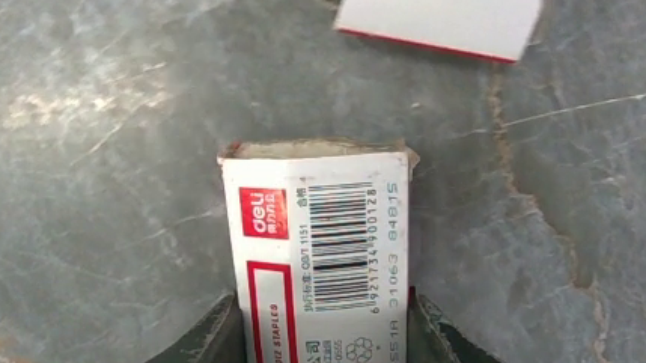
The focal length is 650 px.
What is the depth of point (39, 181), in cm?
13.9
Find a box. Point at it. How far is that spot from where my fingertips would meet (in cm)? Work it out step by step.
Where the fingertips would meet: pixel (325, 307), depth ~ 15.0 cm
Box: pixel (315, 190), depth ~ 12.3 cm
Ahead = object depth - fingertip depth = 12.3 - 15.0 = -2.7 cm
Right of the fingertips ~ -0.2 cm
Down from the fingertips ~ -2.5 cm
Straight-line distance = sqrt(ahead**2 + right**2 + down**2) = sqrt((-2.7)**2 + (-0.2)**2 + (-2.5)**2) = 3.7 cm
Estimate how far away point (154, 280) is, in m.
0.149
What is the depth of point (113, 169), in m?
0.139
